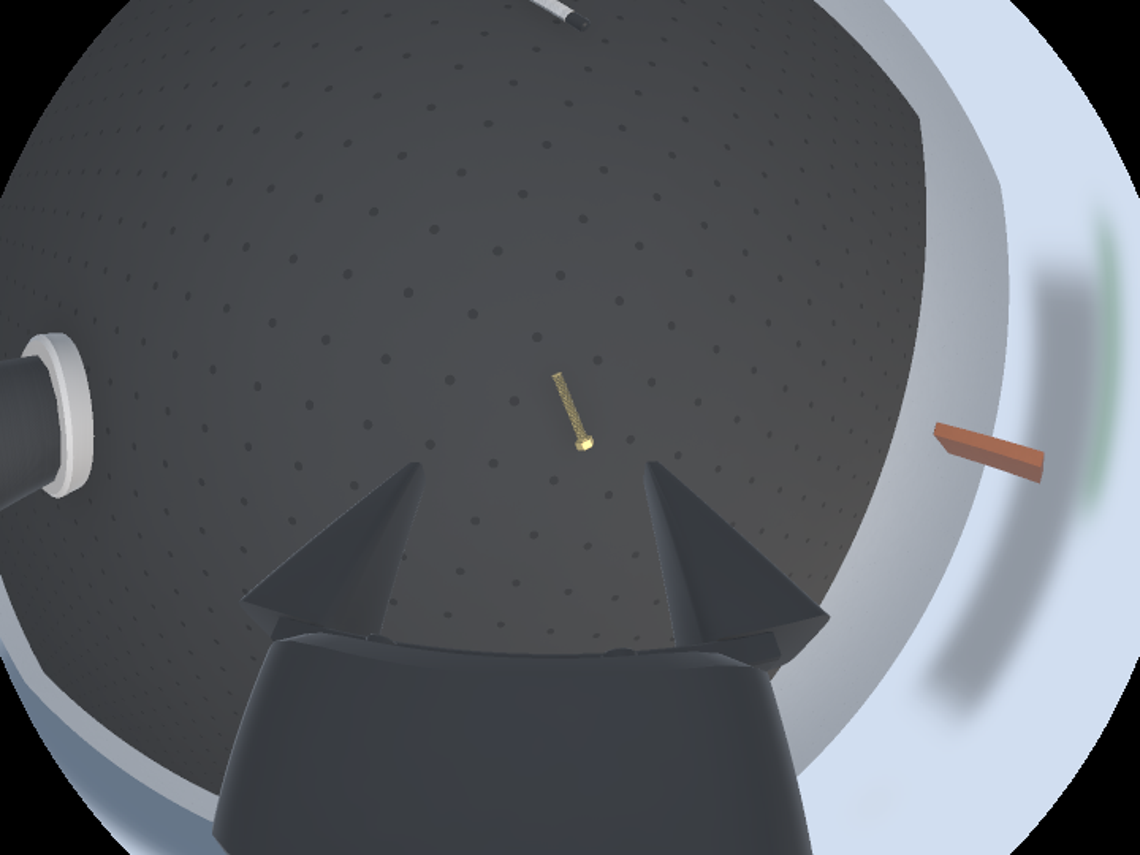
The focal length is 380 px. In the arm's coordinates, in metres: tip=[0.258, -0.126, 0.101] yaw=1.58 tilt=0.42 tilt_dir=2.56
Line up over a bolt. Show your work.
Bolt: pixel (572, 414)
Spot straight below the gripper: (516, 443)
Error right in the picture: about 0.021 m
Error up in the picture: about 0.012 m
Picture right, in the arm's axes = (cos(yaw), sin(yaw)) = (cos(1.58), sin(1.58)) = (-0.009, 1.000)
Picture up, in the arm's axes = (-sin(yaw), cos(yaw)) = (-1.000, -0.009)
Move = error right * picture right + error up * picture up = 0.021 * (-0.009, 1.000) + 0.012 * (-1.000, -0.009) = (-0.012, 0.021) m
New position = tip + move = (0.258, -0.126) + (-0.012, 0.021) = (0.246, -0.105) m
Distance to move = sqrt((-0.012)^2 + 0.021^2) = 0.024 m
Already lined up (within 0.02 m)? 0.024 >= 0.02, so no
